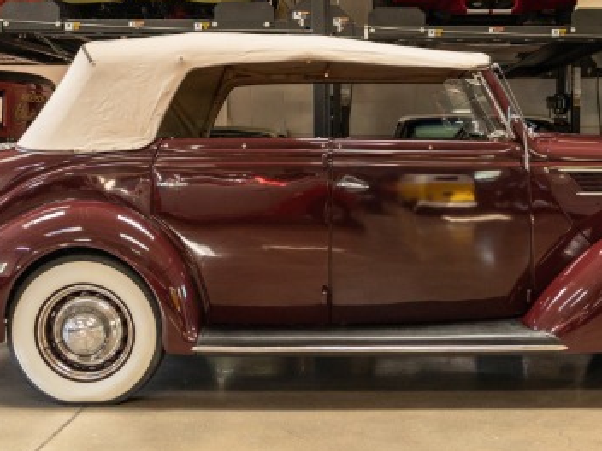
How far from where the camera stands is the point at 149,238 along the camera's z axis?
326cm

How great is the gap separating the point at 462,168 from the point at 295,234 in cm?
77

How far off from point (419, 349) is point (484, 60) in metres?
1.28

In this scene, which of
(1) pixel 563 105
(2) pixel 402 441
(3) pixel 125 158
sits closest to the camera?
(2) pixel 402 441

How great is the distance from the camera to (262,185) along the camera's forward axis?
335 cm

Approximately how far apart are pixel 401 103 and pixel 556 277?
6.59 metres

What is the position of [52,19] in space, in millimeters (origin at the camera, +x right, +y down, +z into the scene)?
(-1687, -1407, 5475)

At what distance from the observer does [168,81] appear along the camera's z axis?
3.47 m

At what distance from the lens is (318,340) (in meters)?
3.18

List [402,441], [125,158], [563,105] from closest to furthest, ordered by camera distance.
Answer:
[402,441] < [125,158] < [563,105]

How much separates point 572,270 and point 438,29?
2670mm

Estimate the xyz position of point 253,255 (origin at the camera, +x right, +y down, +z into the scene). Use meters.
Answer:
(-0.20, 0.13, 3.36)

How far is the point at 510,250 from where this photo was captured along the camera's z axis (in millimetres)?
3298

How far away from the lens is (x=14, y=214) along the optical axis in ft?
11.4

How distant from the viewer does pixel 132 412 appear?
10.9 ft

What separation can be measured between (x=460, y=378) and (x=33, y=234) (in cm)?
200

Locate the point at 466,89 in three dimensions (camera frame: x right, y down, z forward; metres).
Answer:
(0.76, -0.62, 3.54)

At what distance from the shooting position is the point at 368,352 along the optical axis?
3.10m

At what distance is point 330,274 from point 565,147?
3.79ft

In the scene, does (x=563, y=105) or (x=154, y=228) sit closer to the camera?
(x=154, y=228)

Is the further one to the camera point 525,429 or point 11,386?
point 11,386

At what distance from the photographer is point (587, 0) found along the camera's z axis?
528cm
